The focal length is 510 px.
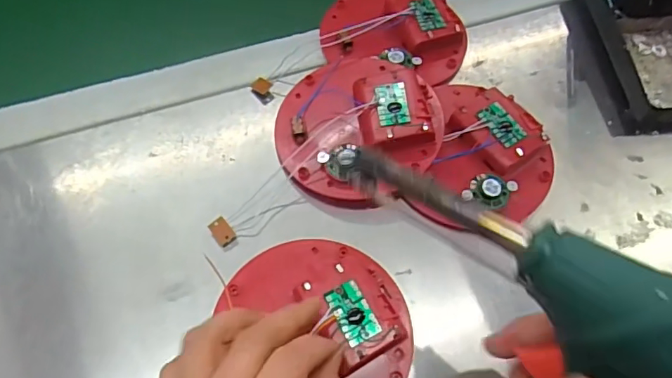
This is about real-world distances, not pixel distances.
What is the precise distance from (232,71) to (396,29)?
0.141 metres

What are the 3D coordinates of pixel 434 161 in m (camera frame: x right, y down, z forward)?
(0.070, -0.019, 0.363)

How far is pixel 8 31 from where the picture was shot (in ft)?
2.459

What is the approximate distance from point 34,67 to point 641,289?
865 mm

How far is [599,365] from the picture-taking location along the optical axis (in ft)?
0.638

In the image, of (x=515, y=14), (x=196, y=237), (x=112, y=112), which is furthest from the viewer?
(x=515, y=14)

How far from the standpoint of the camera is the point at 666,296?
0.594 feet

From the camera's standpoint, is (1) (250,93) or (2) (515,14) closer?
(1) (250,93)

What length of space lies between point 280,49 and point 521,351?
0.306 meters

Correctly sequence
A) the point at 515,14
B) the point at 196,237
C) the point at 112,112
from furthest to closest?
the point at 515,14 → the point at 112,112 → the point at 196,237

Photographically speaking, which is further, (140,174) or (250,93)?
(250,93)

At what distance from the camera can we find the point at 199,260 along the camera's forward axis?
0.342m

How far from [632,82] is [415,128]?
0.649 feet

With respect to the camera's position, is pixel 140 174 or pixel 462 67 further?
pixel 462 67

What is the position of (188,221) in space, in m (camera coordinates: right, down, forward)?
(-0.103, 0.023, 0.356)

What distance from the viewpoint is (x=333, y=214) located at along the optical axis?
1.201ft

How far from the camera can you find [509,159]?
366mm

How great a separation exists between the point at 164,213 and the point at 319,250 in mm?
113

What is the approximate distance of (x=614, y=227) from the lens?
1.202 feet

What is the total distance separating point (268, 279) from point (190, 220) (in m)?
0.073

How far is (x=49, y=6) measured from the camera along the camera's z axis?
76.3 cm

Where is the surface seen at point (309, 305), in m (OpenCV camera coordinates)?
(-0.014, 0.062, 0.274)

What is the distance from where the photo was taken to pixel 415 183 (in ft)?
0.747
